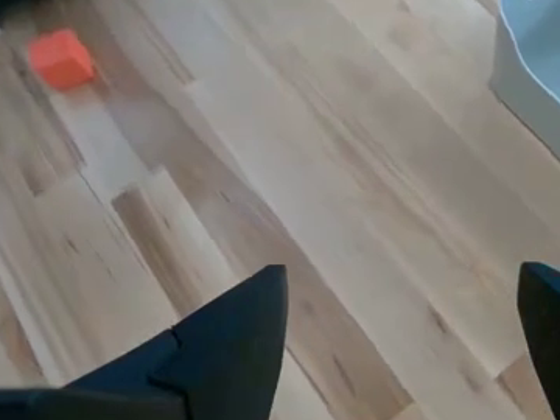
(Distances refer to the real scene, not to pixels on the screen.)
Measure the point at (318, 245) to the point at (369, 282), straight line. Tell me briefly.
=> Approximately 4.2 cm.
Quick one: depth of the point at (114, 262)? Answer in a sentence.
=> The point at (114, 262) sits about 36.0 cm away.
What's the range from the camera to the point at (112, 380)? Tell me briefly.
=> Somewhere near 6.5 cm.
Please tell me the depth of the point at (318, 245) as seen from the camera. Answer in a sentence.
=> I'd estimate 33.3 cm.
